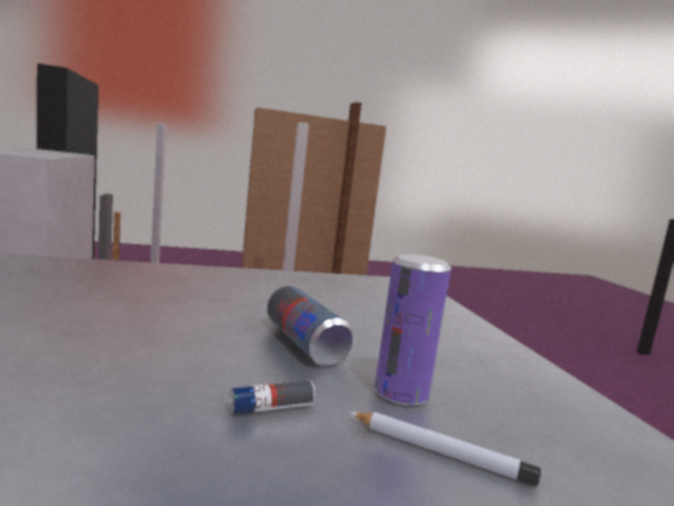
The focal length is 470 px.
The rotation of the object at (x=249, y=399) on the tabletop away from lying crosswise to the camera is 25°.
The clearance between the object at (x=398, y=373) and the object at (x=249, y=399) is 0.07 meters.
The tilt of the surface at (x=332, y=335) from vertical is 0°.
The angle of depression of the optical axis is 10°.
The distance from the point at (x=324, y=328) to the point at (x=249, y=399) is 0.12 meters.
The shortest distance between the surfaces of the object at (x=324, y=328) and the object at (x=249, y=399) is 0.06 meters.
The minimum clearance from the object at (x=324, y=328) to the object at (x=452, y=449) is 0.10 meters.
